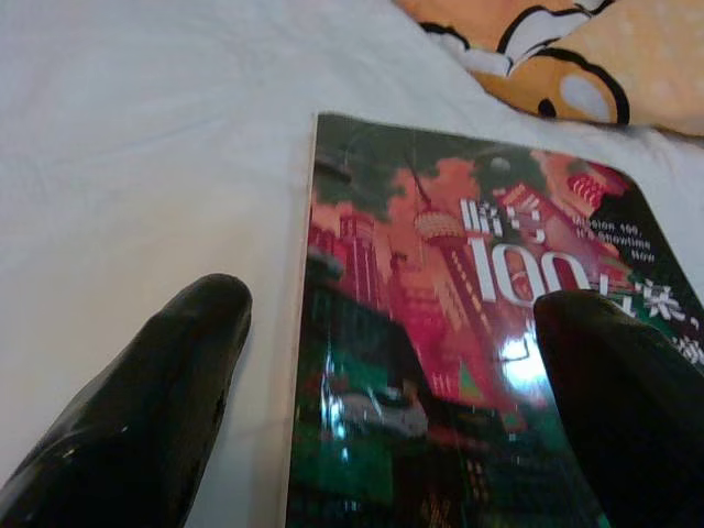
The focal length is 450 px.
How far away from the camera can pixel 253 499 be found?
96 millimetres

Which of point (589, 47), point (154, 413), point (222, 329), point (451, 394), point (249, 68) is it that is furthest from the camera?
point (589, 47)

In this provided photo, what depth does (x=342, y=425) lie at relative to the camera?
105 mm

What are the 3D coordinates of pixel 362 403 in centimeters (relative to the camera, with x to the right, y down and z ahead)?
(0.2, 3.4, 10.9)

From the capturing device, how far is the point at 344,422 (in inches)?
4.14

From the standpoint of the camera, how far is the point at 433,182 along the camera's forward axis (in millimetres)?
167

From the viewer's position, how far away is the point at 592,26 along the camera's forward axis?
10.84 inches

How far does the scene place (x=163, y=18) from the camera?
0.22 meters

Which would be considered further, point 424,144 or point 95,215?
point 424,144

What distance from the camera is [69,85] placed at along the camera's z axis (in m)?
0.17

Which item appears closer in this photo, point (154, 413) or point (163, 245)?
point (154, 413)

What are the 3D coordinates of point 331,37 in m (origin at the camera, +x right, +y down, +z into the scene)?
(-0.013, -0.124, 0.244)

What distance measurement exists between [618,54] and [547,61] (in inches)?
1.81

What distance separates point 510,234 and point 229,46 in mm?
158

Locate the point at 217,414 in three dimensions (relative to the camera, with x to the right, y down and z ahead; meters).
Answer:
(-0.027, 0.030, 0.089)

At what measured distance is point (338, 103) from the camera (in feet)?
0.67

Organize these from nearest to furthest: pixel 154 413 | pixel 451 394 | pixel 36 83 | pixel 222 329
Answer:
pixel 154 413 < pixel 222 329 < pixel 451 394 < pixel 36 83

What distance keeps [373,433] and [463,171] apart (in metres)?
0.11

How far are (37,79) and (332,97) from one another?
11.6 cm

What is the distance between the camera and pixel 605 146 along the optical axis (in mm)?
238

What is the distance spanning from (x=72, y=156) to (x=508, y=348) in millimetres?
150

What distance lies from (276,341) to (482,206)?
0.299 ft

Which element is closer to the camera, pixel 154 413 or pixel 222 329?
pixel 154 413
